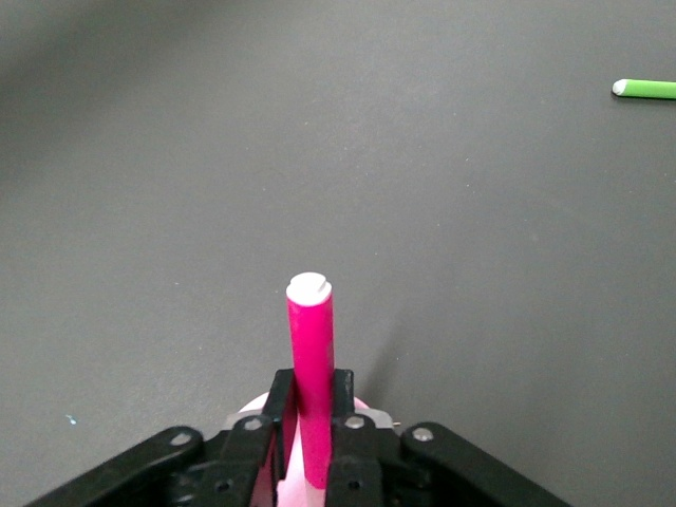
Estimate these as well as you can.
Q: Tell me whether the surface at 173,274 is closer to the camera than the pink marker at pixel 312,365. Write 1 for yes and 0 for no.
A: 0
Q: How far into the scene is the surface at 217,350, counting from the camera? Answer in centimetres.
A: That's 28.9 cm.
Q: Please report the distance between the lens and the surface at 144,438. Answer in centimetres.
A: That's 26.3 cm.
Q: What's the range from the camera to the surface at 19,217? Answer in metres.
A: Looks like 0.315 m.
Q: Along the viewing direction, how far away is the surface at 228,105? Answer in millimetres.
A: Maybe 374 mm.
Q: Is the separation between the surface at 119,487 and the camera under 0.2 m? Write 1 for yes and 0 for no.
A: 1
